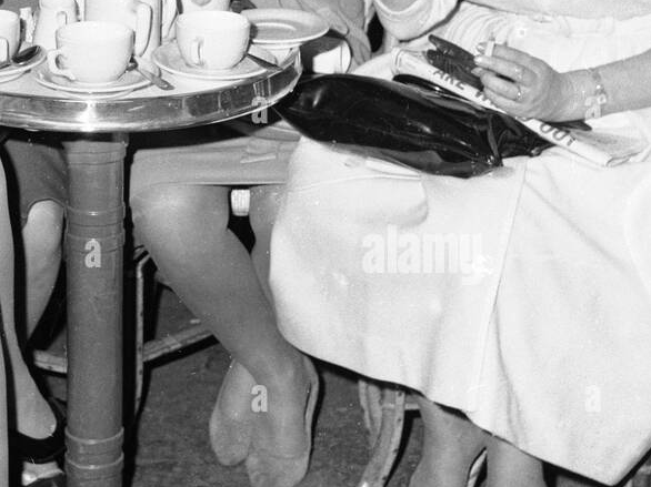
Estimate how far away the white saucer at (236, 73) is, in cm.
240.8
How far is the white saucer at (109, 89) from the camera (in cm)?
231.8
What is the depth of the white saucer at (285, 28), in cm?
269.3
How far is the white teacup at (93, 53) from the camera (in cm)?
229.7
